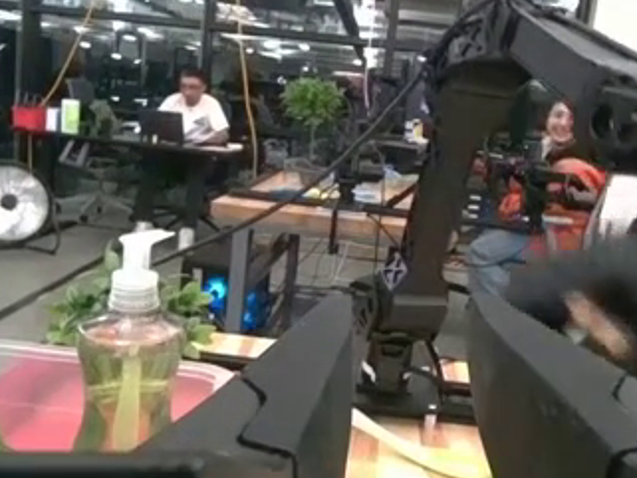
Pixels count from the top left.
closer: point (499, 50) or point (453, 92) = point (499, 50)
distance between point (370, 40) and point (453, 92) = 422.1 cm
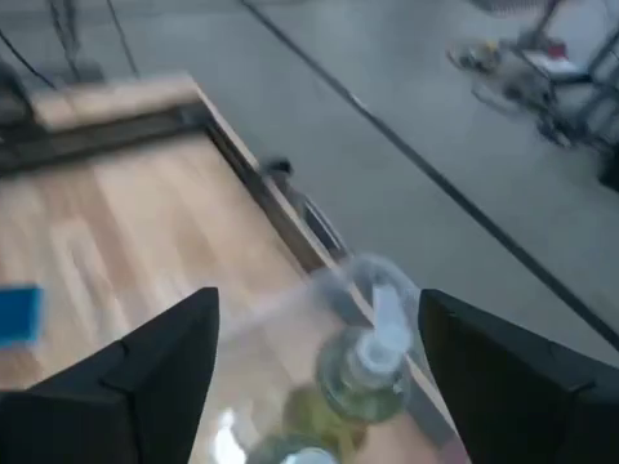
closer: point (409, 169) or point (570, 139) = point (409, 169)
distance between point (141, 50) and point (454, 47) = 236.9 cm
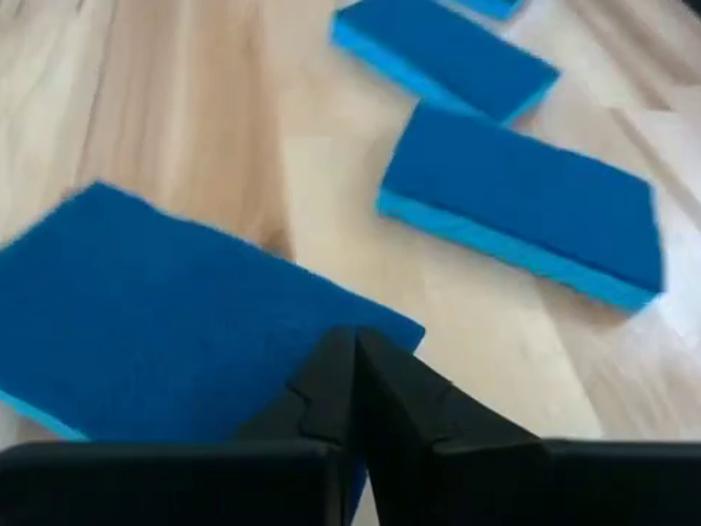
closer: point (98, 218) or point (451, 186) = point (98, 218)
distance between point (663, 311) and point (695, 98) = 17.1 cm
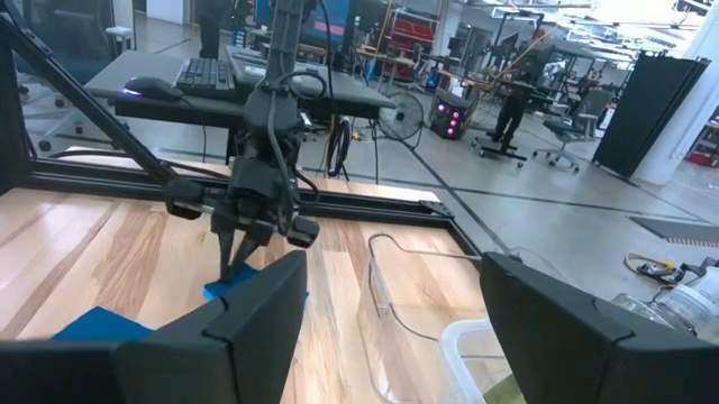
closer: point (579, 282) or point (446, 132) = point (579, 282)
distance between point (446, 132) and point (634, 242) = 277.9 cm
